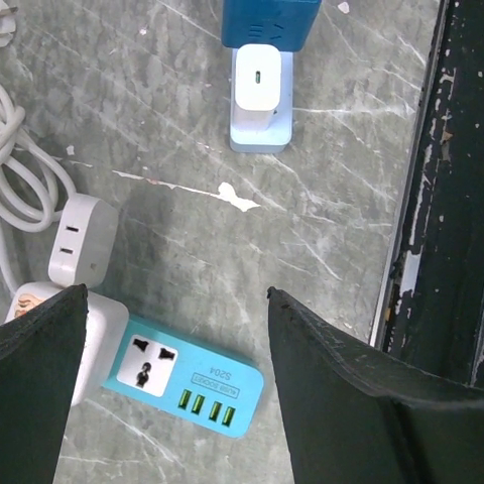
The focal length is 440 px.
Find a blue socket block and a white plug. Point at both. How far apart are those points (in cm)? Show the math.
Blue socket block: pixel (172, 373), depth ≈ 29.4 cm
White plug: pixel (256, 75), depth ≈ 26.9 cm
Offset across the image ≈ 19.9 cm
Depth offset = 29.4 - 26.9 = 2.5 cm
Distance = √(offset across the image² + depth offset²) = √(19.9² + 2.5²) = 20.1 cm
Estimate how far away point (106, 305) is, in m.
0.26
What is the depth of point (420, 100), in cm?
33.6
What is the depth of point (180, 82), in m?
0.34
